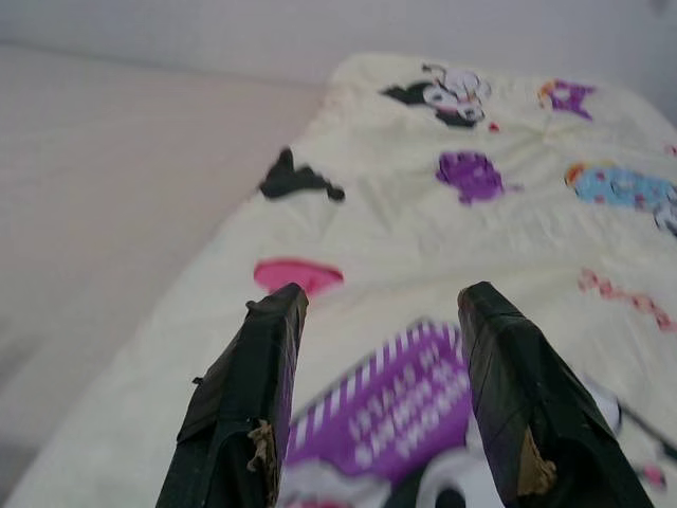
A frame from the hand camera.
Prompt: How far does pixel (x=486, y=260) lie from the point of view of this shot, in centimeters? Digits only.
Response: 38.9

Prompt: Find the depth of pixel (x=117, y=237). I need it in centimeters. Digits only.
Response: 46.7

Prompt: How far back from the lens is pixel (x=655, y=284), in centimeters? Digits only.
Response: 37.7

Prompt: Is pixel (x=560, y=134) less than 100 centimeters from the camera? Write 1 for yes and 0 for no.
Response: 1

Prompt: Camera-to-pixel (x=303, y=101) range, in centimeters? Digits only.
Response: 84.4

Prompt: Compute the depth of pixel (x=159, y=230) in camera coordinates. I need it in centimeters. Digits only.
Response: 47.8

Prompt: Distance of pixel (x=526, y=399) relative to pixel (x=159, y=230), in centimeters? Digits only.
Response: 47.3

